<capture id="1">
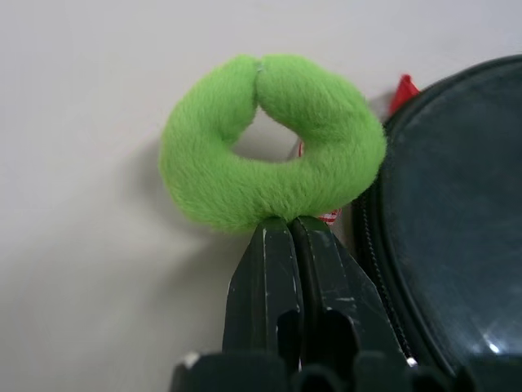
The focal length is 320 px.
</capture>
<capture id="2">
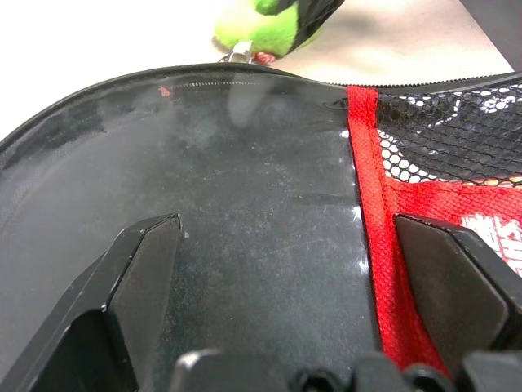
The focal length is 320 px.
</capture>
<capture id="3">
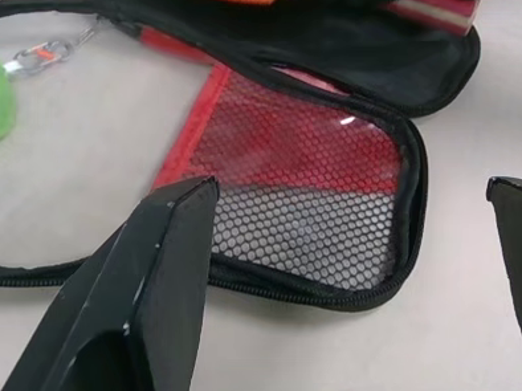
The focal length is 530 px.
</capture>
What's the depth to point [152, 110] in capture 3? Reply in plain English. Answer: Point [152, 110] in capture 3 has a depth from the camera of 28.2 centimetres.
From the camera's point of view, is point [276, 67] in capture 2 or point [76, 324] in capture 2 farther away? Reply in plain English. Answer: Comparing point [276, 67] in capture 2 and point [76, 324] in capture 2, the more distant object is point [276, 67] in capture 2.
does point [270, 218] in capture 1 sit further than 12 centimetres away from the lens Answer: no
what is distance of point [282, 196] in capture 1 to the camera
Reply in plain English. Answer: Judging by eye, point [282, 196] in capture 1 is 9.3 centimetres from the camera.
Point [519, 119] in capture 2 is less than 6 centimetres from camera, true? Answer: no
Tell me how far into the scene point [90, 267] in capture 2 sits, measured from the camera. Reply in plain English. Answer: Point [90, 267] in capture 2 sits 6.7 centimetres from the camera.
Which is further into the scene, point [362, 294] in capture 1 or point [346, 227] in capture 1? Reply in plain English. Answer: Ranking point [362, 294] in capture 1 and point [346, 227] in capture 1 by depth, the farther comes out as point [346, 227] in capture 1.
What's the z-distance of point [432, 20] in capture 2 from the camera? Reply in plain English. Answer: Point [432, 20] in capture 2 lies at roughly 19.6 centimetres from the camera.
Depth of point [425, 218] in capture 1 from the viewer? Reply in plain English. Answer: The camera sees point [425, 218] in capture 1 at a depth of 11.7 centimetres.
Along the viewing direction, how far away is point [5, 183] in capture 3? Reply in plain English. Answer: Seen from the camera, point [5, 183] in capture 3 lies at a depth of 25.7 centimetres.
